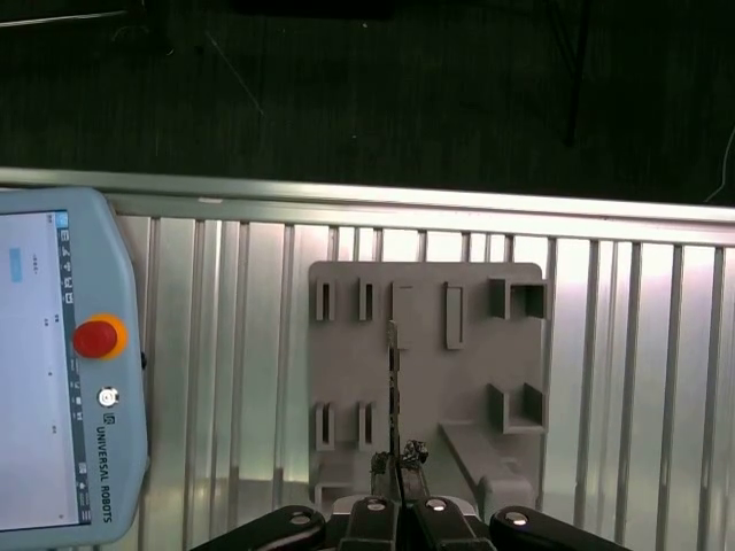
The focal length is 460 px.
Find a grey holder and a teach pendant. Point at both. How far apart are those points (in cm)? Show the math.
Grey holder: at (442, 385), depth ≈ 40.4 cm
Teach pendant: at (57, 380), depth ≈ 36.9 cm
Gap across the image ≈ 32.1 cm
Depth gap = 40.4 − 36.9 = 3.5 cm
Distance = √(gap across the image² + depth gap²) = √(32.1² + 3.5²) = 32.3 cm
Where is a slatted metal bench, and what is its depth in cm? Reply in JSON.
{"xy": [643, 380], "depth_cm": 41.5}
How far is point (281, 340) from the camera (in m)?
0.40
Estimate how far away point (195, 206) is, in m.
0.40
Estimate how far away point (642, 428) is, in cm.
41.5
